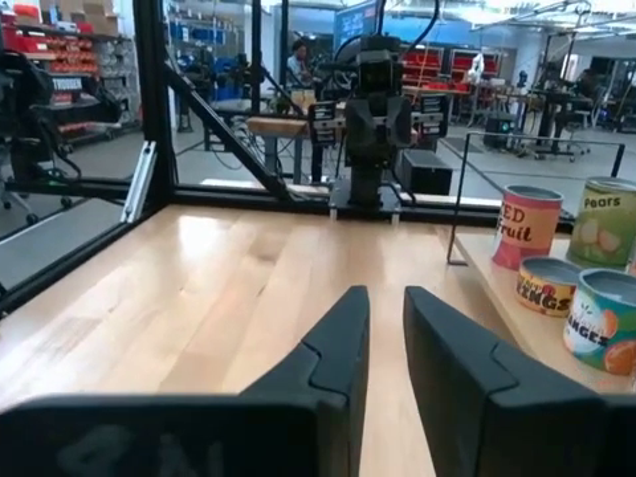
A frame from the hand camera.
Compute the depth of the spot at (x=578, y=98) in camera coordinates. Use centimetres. It's 453.9 cm away.
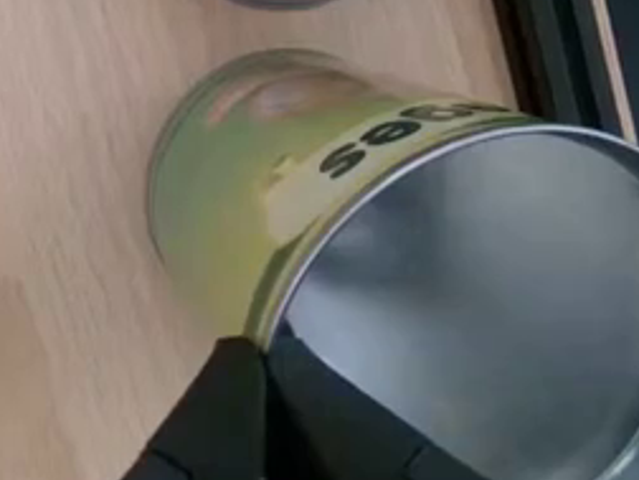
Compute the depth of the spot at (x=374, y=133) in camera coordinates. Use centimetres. It's 12.7 cm away.
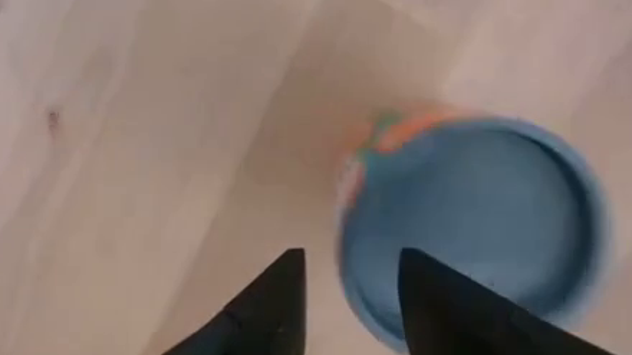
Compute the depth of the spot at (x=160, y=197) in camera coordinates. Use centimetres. It's 16.3 cm away.
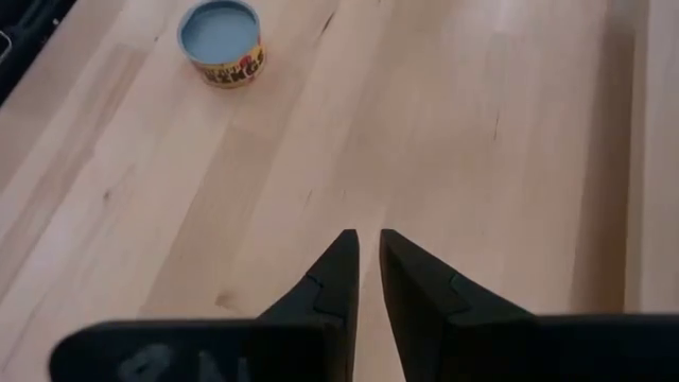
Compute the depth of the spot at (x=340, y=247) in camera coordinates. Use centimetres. It's 8.8 cm away.
